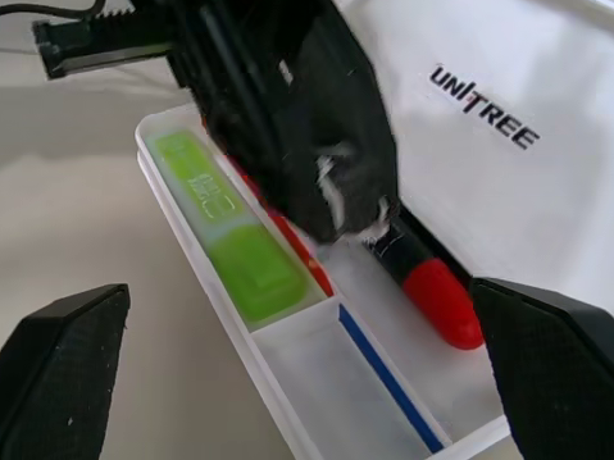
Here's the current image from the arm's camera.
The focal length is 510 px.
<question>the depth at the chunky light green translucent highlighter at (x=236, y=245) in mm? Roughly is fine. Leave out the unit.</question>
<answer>186</answer>
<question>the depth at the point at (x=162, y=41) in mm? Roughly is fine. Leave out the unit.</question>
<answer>139</answer>
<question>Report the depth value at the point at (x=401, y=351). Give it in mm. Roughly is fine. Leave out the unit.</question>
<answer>178</answer>
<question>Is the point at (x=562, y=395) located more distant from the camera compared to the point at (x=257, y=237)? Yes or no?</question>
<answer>No.</answer>
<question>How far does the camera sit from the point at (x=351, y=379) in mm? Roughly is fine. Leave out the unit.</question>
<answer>167</answer>
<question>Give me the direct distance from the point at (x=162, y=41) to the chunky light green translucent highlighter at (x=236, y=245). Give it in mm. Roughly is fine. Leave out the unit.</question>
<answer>76</answer>
